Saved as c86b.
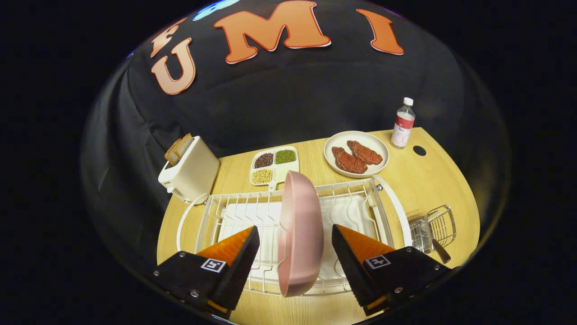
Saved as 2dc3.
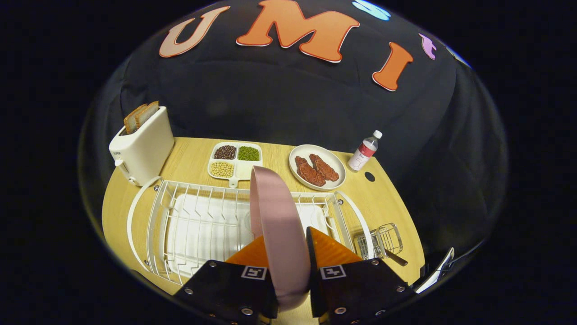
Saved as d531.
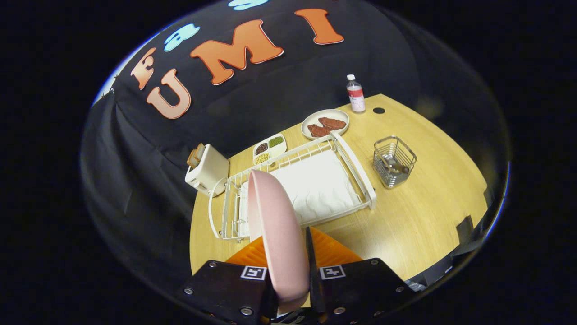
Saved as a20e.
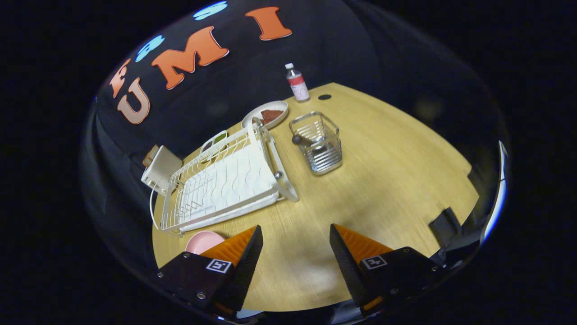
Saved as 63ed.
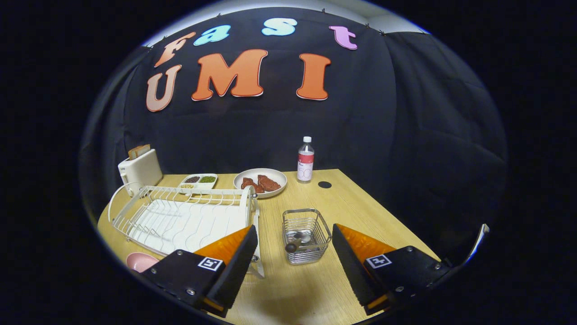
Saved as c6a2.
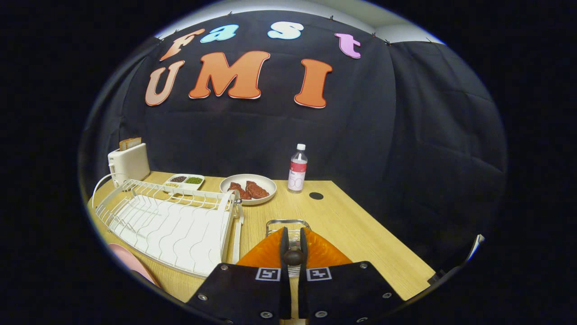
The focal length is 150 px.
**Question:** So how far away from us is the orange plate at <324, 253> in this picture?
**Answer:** approximately 91 mm

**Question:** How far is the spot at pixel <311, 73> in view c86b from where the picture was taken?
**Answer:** approximately 396 mm

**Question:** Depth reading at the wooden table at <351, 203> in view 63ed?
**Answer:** approximately 432 mm

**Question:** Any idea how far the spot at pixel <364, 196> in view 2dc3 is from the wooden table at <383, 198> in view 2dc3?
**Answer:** approximately 96 mm

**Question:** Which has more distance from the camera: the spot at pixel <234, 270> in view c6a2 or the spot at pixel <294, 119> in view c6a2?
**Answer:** the spot at pixel <294, 119> in view c6a2

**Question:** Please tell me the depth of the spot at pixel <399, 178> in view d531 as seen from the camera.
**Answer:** approximately 270 mm

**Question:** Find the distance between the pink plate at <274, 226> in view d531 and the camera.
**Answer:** approximately 89 mm

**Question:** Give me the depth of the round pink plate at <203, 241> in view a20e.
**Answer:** approximately 255 mm

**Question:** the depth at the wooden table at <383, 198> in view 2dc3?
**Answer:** approximately 461 mm

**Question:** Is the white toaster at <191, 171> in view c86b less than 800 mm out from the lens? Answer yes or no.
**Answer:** yes

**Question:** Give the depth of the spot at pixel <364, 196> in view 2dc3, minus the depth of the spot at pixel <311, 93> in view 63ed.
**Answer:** -158 mm

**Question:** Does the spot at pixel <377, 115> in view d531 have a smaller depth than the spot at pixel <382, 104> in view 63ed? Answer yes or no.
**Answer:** yes

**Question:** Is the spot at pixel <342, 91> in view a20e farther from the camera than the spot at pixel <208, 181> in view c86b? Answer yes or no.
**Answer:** yes

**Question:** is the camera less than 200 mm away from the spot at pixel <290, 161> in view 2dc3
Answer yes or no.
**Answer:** no

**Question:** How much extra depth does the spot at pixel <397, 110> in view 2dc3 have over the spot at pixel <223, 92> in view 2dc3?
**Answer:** approximately 107 mm

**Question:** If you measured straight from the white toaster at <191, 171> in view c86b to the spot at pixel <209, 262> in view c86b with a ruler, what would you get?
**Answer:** approximately 370 mm

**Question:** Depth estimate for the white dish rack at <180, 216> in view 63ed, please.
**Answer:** approximately 293 mm

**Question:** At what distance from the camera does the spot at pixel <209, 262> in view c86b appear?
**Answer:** approximately 63 mm

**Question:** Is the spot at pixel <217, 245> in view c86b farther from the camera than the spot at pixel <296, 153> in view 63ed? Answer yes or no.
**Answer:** no

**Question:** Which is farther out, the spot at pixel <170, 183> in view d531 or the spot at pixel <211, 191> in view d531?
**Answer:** the spot at pixel <170, 183> in view d531

